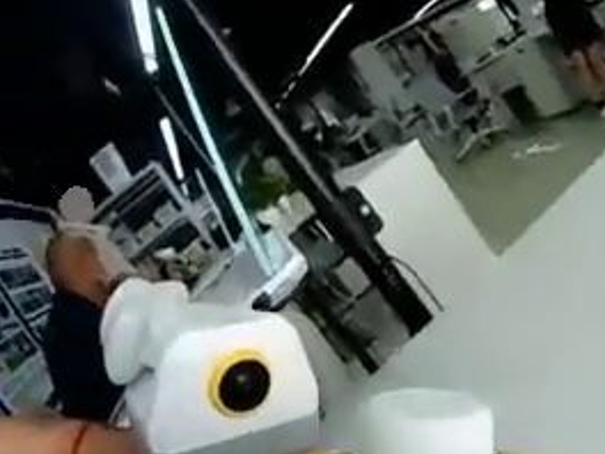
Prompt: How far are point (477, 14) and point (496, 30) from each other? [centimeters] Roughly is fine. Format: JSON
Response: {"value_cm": 28}

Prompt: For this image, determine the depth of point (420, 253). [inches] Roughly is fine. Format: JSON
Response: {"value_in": 73}

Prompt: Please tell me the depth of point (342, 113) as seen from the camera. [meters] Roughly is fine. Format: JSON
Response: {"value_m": 5.42}

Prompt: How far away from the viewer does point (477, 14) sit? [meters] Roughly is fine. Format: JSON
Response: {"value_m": 4.76}

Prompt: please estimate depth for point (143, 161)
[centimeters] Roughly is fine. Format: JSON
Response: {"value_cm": 481}

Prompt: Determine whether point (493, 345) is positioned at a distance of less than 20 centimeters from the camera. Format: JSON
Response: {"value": false}

